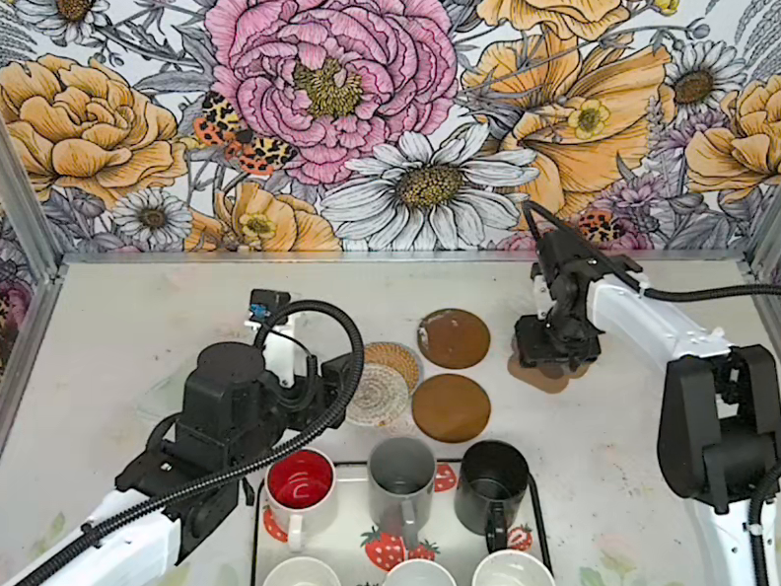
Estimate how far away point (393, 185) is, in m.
1.183
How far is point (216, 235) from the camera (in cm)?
126.5
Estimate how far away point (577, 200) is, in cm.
121.0
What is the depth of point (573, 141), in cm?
111.8
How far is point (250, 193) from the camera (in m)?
1.191
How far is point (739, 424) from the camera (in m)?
0.663
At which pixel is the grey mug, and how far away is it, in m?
(400, 474), 0.910 m
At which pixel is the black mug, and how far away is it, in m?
(492, 482), 0.948 m
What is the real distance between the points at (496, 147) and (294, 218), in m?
0.345
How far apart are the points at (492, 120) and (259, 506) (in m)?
0.633
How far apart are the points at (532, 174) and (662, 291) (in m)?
0.458
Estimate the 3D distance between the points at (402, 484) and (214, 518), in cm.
36.9
